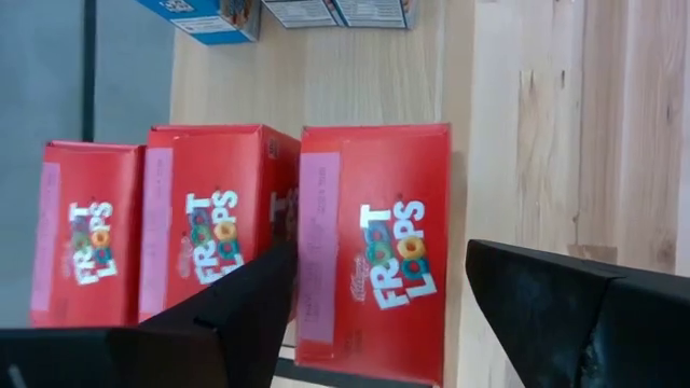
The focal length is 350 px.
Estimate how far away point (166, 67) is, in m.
1.44
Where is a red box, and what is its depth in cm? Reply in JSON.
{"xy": [374, 168], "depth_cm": 9.8}
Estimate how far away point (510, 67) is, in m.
0.34
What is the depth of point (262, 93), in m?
0.24
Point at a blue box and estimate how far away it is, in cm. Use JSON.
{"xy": [221, 22], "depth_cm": 21.5}
